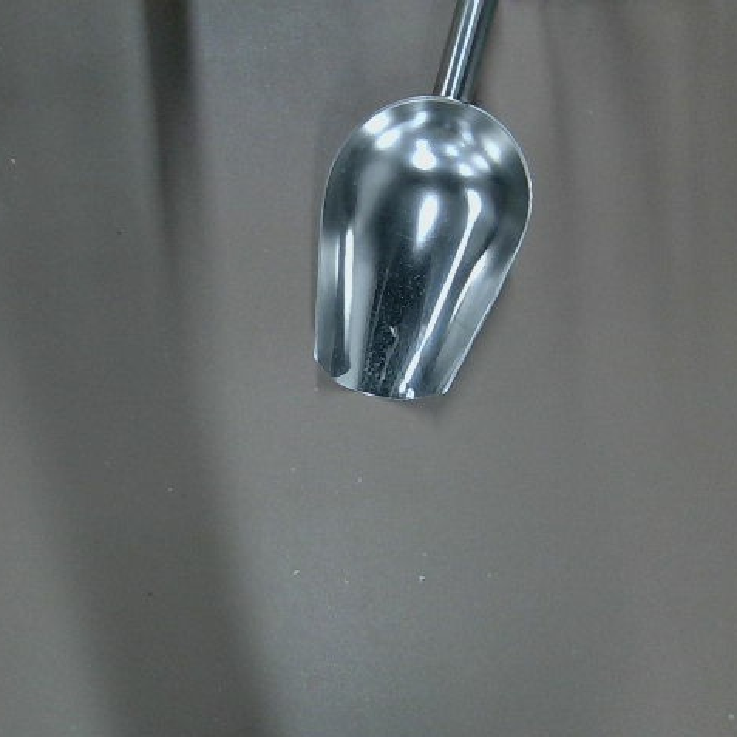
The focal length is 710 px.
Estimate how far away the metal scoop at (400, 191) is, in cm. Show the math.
Actual span ~ 9.6 cm
Endpoints: (328, 180), (529, 213)
Span in pixels = sqrt((529 - 328)**2 + (213 - 180)**2) = 204 px
Distance = focal length * actual span / span in pixels = 710 * 9.6 / 204 = 33.4 cm
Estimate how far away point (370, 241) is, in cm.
34.5
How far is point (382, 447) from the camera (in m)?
0.379
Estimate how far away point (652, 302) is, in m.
0.375
